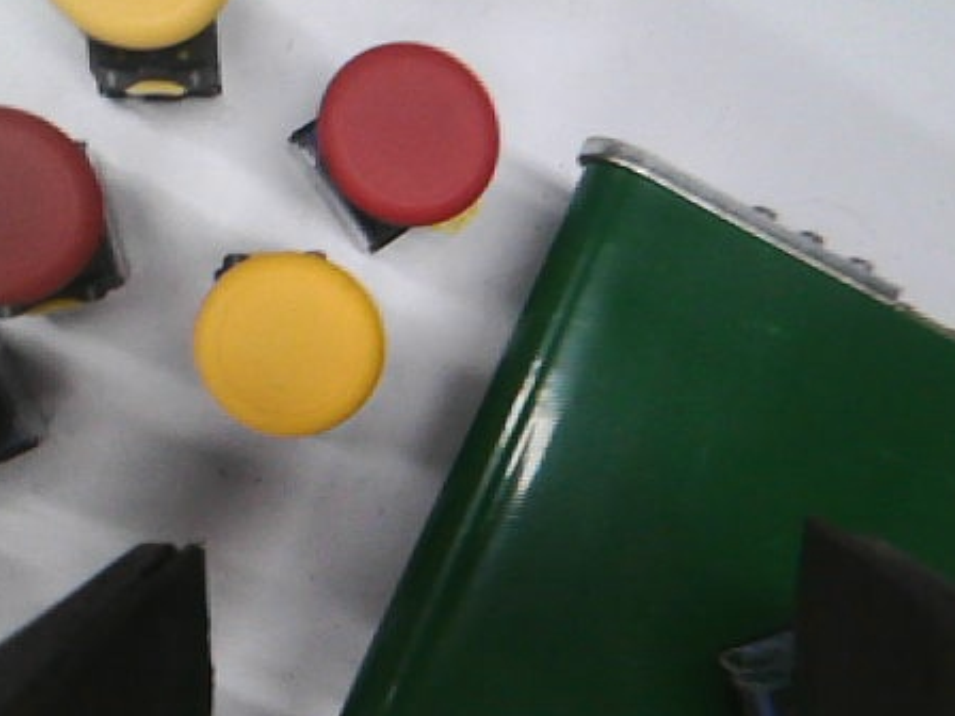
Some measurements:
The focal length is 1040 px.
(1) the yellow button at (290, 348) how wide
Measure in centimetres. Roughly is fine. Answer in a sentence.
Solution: The width across the yellow button at (290, 348) works out to 4 cm.
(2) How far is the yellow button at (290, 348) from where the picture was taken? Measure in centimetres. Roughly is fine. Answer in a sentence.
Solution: Measured from the camera, the yellow button at (290, 348) is 21 cm away.
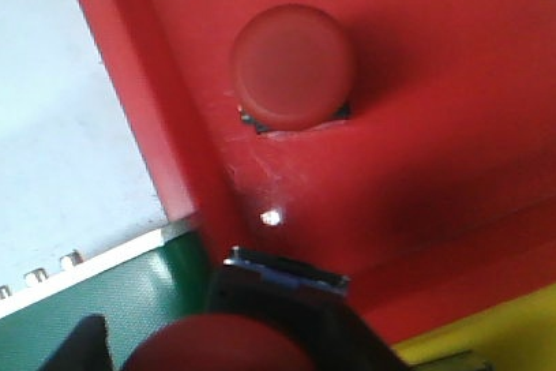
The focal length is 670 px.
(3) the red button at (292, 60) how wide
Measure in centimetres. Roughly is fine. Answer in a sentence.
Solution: The width across the red button at (292, 60) works out to 4 cm.
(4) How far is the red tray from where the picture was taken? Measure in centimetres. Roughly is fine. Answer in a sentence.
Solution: Measured from the camera, the red tray is 26 cm away.
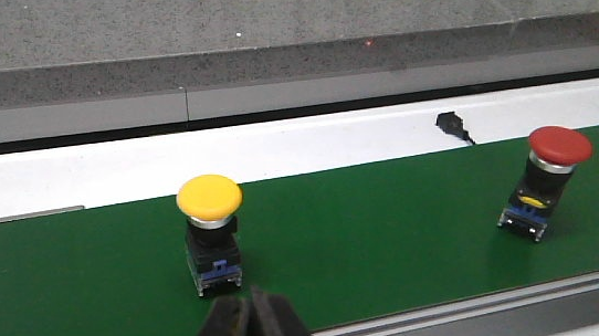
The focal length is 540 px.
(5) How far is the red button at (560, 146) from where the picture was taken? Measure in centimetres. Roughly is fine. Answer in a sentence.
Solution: Measured from the camera, the red button at (560, 146) is 34 cm away.
